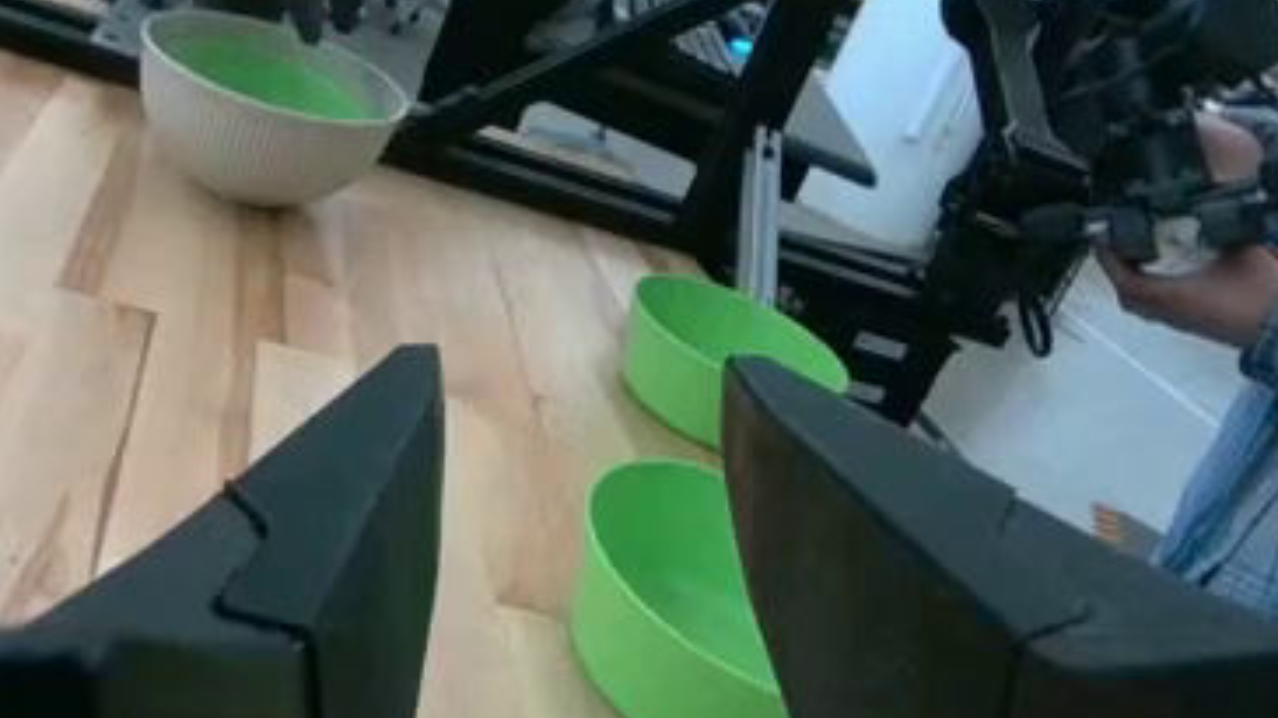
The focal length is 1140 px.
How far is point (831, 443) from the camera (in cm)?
8.4
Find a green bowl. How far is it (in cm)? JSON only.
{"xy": [663, 351], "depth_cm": 56.4}
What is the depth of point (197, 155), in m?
0.581
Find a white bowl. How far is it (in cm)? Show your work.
Location: (274, 155)
Edge pixels: (142, 69), (377, 160)
Span in the image = √((377 − 142)² + (160 − 69)²) = 252 px
Real span ≈ 12.8 cm
Depth = focal length × real span / span in the image = 1140 × 12.8 / 252 = 57.9 cm
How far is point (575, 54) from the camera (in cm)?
79.0
